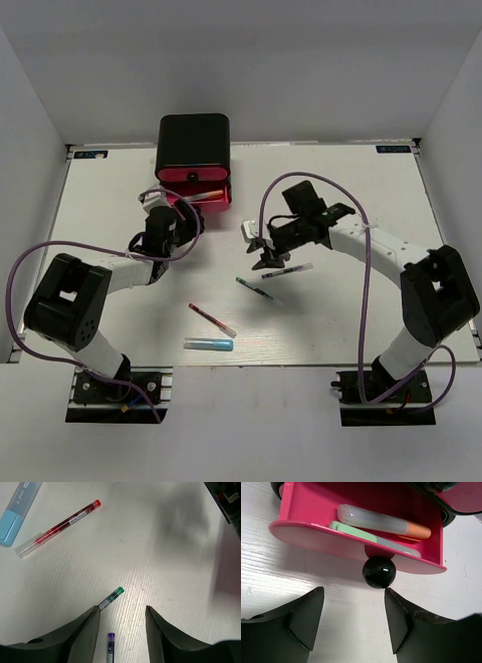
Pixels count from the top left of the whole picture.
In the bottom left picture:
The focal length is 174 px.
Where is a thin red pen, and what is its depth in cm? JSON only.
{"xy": [59, 526], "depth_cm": 25.0}
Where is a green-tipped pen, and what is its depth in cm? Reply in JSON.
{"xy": [112, 597], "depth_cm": 25.4}
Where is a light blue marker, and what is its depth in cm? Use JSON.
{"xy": [14, 511], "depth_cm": 23.4}
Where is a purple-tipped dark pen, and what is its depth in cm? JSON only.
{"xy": [109, 661], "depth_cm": 24.4}
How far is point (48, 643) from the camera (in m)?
0.072
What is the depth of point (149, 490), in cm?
29.2
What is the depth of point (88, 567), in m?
0.258
